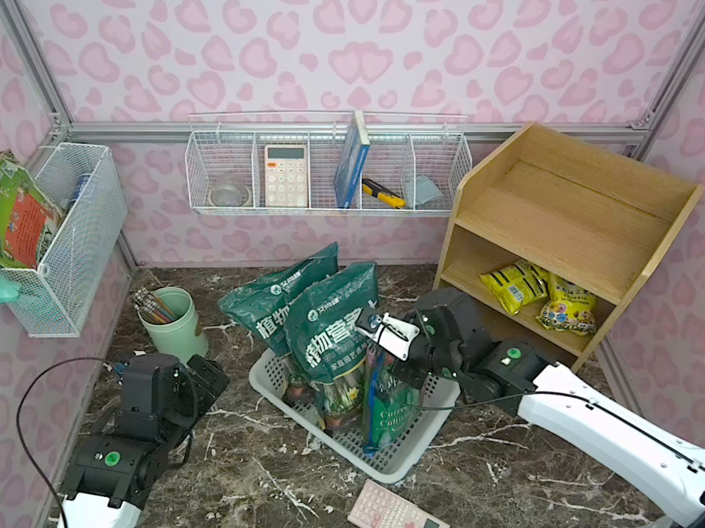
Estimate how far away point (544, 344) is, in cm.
87.8
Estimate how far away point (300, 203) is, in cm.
97.2
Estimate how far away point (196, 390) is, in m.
0.653
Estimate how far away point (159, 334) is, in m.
0.962
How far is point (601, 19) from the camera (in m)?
0.829
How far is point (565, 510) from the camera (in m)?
0.837
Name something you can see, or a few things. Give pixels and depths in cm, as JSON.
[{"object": "yellow floral fertilizer packet", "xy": [570, 307], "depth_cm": 85.1}, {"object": "yellow fertilizer packet", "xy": [515, 286], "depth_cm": 90.6}, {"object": "green red seed packet", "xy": [15, 220], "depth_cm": 74.7}, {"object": "clear glass bowl", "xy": [220, 195], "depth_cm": 98.4}, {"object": "pink calculator", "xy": [403, 525], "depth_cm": 80.9}, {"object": "white orange calculator", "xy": [285, 165], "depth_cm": 95.5}]
